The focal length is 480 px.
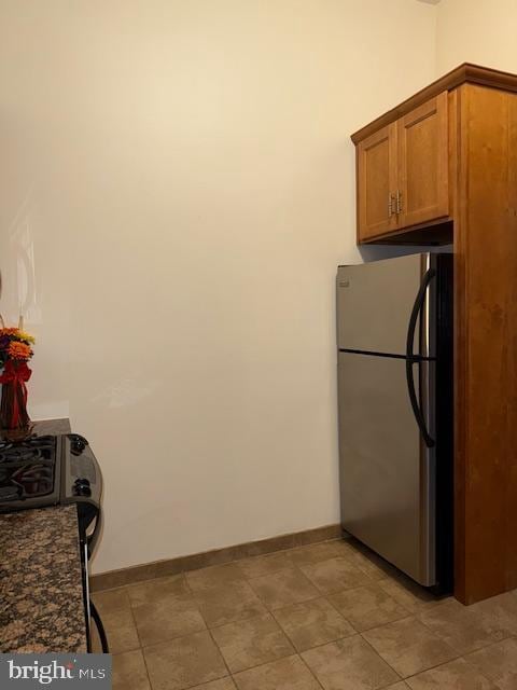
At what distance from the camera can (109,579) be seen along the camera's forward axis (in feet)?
7.84

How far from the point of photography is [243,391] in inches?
104

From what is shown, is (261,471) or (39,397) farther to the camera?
(261,471)

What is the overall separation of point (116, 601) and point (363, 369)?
1.67 meters

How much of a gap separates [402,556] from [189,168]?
2204mm

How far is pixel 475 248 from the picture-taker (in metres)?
2.08

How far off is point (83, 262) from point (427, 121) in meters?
1.75

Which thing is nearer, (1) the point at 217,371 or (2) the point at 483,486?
(2) the point at 483,486

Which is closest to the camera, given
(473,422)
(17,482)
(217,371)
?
(17,482)

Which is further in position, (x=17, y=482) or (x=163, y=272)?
(x=163, y=272)

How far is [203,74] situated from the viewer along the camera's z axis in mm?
2461

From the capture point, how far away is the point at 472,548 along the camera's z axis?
215 centimetres

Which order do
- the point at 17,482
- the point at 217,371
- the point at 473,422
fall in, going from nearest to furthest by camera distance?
the point at 17,482 → the point at 473,422 → the point at 217,371

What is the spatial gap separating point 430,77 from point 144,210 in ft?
6.54

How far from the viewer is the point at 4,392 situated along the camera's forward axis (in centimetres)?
206

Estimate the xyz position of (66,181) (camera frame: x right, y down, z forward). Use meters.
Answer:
(-0.91, -0.77, 2.26)

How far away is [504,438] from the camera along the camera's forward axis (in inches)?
87.3

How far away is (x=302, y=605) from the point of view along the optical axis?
2.21 m

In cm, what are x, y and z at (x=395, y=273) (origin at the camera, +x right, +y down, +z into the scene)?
(65, -34, 227)

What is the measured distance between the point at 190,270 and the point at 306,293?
2.25 ft

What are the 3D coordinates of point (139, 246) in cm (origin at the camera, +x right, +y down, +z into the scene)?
(-59, -49, 239)

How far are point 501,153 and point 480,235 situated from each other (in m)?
0.39

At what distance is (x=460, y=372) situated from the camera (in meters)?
2.12
